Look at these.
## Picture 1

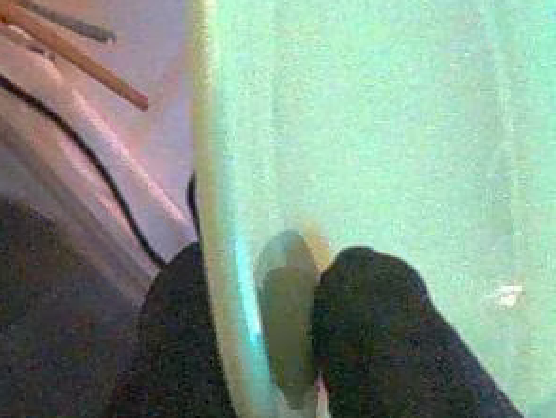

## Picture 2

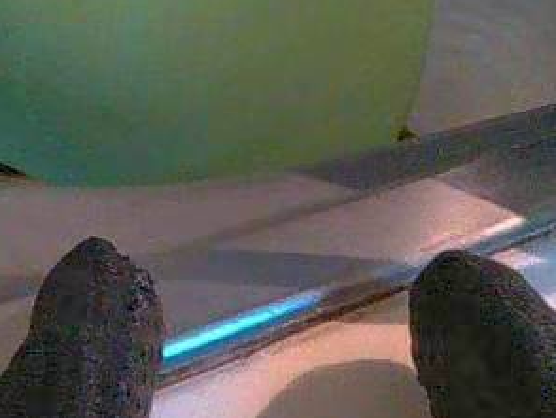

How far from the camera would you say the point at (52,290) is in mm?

94

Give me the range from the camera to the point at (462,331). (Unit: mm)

91

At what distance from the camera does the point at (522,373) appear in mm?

75

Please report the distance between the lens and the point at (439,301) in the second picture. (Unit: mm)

100

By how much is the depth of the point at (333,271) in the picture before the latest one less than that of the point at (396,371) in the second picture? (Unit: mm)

25

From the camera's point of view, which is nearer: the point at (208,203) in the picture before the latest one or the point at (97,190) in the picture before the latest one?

point at (208,203) in the picture before the latest one

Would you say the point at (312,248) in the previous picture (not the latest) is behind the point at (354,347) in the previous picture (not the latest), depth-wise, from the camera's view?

yes

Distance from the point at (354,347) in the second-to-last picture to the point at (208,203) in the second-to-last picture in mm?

21

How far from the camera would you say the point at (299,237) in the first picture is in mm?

110

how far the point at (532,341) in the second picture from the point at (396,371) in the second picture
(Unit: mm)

42

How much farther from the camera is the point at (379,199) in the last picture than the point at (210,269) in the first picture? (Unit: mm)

78

